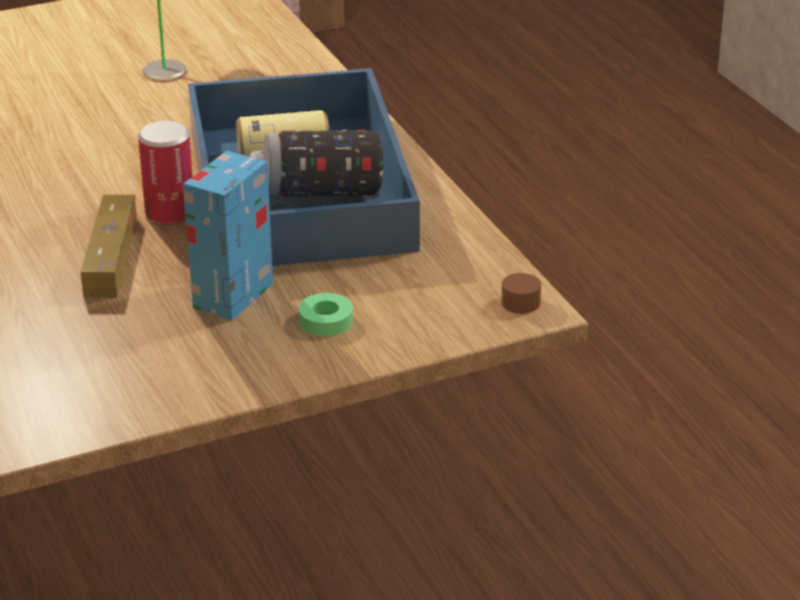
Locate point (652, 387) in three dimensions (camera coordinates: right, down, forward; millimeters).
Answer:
(472, 164, 3532)

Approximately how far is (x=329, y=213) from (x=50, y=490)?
116.0 cm

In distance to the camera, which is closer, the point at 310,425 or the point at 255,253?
the point at 255,253

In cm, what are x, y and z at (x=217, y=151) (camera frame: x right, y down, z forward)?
(-25.3, -20.6, 261.9)

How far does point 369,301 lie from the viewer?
230.3cm

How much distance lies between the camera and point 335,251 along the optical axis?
237.7 centimetres

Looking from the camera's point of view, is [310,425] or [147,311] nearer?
[147,311]

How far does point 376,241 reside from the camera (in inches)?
93.70

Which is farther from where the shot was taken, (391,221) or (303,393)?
(391,221)

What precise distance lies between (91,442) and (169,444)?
8.6 centimetres

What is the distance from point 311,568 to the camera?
10.204 feet

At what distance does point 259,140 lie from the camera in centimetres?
254.3

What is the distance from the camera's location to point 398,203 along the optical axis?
2355 mm

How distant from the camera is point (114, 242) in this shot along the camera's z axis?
235.2 cm

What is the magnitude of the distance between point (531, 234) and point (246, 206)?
1831 mm

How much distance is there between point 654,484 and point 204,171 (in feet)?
4.425

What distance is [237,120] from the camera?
256.4 cm
